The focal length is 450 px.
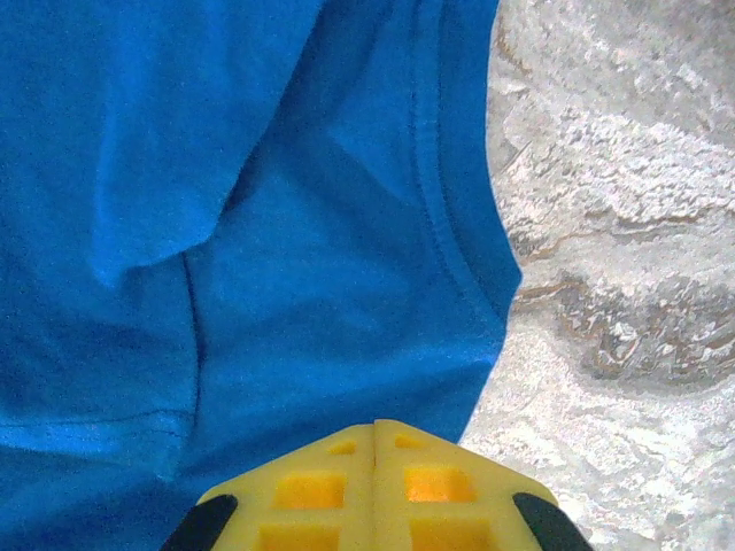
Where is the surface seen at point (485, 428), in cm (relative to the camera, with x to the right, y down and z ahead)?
(4.5, 5.9, 17.2)

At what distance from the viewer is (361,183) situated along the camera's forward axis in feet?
0.457

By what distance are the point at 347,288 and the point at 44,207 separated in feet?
0.293

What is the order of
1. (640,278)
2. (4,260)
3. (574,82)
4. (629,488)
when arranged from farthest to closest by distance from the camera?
(629,488)
(640,278)
(574,82)
(4,260)

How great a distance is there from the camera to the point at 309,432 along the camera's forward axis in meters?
0.149

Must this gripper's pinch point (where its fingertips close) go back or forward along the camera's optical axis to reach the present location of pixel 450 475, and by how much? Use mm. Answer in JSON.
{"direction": "back", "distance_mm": 22}

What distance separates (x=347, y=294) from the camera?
143mm

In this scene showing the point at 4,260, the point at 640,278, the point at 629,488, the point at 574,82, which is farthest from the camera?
the point at 629,488

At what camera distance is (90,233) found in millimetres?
127

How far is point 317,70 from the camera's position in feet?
0.427

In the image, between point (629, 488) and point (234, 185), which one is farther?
point (629, 488)

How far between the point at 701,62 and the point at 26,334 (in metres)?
0.239

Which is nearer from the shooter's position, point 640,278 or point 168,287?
point 168,287

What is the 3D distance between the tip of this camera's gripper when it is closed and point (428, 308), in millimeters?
62

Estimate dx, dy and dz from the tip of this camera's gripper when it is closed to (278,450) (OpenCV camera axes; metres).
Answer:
(-0.031, 0.022, 0.054)

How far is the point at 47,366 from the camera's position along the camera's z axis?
0.435 ft

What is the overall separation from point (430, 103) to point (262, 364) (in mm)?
96

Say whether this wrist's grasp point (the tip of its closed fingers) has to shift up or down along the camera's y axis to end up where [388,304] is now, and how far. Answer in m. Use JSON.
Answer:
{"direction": "up", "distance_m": 0.026}

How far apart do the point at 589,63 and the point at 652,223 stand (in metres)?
0.064

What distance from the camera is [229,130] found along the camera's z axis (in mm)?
124

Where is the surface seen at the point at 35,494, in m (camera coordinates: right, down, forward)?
(-0.102, 0.067, 0.136)

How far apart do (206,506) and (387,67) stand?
0.397ft

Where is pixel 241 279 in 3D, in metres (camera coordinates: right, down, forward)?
(-0.039, 0.001, 0.139)

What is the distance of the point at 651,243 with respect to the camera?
0.556ft

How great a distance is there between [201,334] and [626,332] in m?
0.158

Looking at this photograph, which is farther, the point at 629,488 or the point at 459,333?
the point at 629,488

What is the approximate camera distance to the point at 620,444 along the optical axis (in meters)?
0.187
